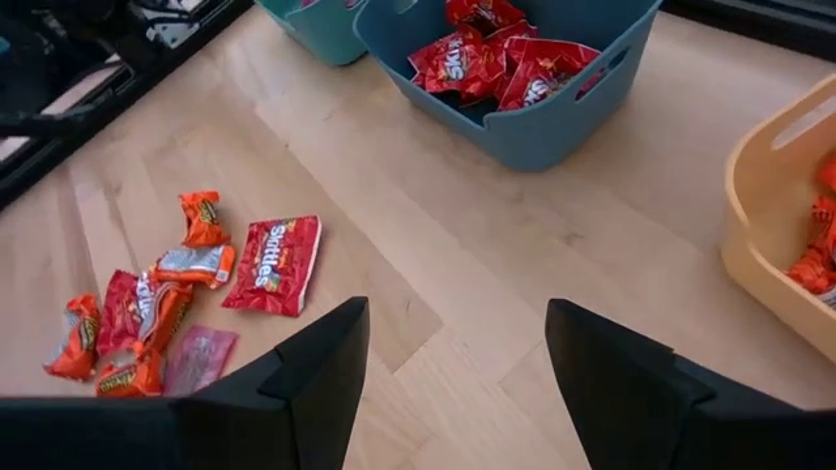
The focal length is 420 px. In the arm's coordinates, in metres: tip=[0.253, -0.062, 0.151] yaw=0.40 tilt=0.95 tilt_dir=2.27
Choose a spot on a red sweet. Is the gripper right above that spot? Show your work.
Red sweet: at (282, 239)
Spot straight below the gripper: (545, 404)
Offset right in the picture ≈ -0.191 m
Offset up in the picture ≈ 0.137 m
Picture right, in the arm's axes = (cos(yaw), sin(yaw)) = (cos(0.40), sin(0.40)) = (0.921, 0.389)
Picture up, in the arm's axes = (-sin(yaw), cos(yaw)) = (-0.389, 0.921)
Move = offset right × picture right + offset up × picture up = -0.191 × (0.921, 0.389) + 0.137 × (-0.389, 0.921) = (-0.229, 0.052) m
Goal = tip + move = (0.253, -0.062) + (-0.229, 0.052) = (0.024, -0.010) m
Distance to move = √((-0.229)² + 0.052²) = 0.235 m
Lined up (within 0.02 m)? 0.235 ≥ 0.02, so no
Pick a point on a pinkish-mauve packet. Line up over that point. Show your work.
Pinkish-mauve packet: at (204, 347)
Spot straight below the gripper: (545, 404)
Offset right in the picture ≈ -0.255 m
Offset up in the picture ≈ 0.055 m
Picture right, in the arm's axes = (cos(yaw), sin(yaw)) = (cos(0.40), sin(0.40)) = (0.921, 0.389)
Picture up, in the arm's axes = (-sin(yaw), cos(yaw)) = (-0.389, 0.921)
Move = offset right × picture right + offset up × picture up = -0.255 × (0.921, 0.389) + 0.055 × (-0.389, 0.921) = (-0.256, -0.049) m
Goal = tip + move = (0.253, -0.062) + (-0.256, -0.049) = (-0.003, -0.111) m
Distance to move = √((-0.256)² + (-0.049)²) = 0.261 m
Already lined up (within 0.02 m)? 0.261 ≥ 0.02, so no
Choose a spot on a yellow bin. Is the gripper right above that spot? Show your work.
Yellow bin: at (771, 170)
Spot straight below the gripper: (545, 404)
Offset right in the picture ≈ 0.133 m
Offset up in the picture ≈ 0.100 m
Picture right, in the arm's axes = (cos(yaw), sin(yaw)) = (cos(0.40), sin(0.40)) = (0.921, 0.389)
Picture up, in the arm's axes = (-sin(yaw), cos(yaw)) = (-0.389, 0.921)
Move = offset right × picture right + offset up × picture up = 0.133 × (0.921, 0.389) + 0.100 × (-0.389, 0.921) = (0.084, 0.144) m
Goal = tip + move = (0.253, -0.062) + (0.084, 0.144) = (0.337, 0.082) m
Distance to move = √(0.084² + 0.144²) = 0.167 m
Lined up (within 0.02 m)? 0.167 ≥ 0.02, so no
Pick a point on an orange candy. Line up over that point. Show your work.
Orange candy: at (73, 363)
Spot straight below the gripper: (545, 404)
Offset right in the picture ≈ -0.378 m
Offset up in the picture ≈ 0.048 m
Picture right, in the arm's axes = (cos(yaw), sin(yaw)) = (cos(0.40), sin(0.40)) = (0.921, 0.389)
Picture up, in the arm's axes = (-sin(yaw), cos(yaw)) = (-0.389, 0.921)
Move = offset right × picture right + offset up × picture up = -0.378 × (0.921, 0.389) + 0.048 × (-0.389, 0.921) = (-0.367, -0.103) m
Goal = tip + move = (0.253, -0.062) + (-0.367, -0.103) = (-0.114, -0.165) m
Distance to move = √((-0.367)² + (-0.103)²) = 0.381 m
Already lined up (within 0.02 m)? 0.381 ≥ 0.02, so no
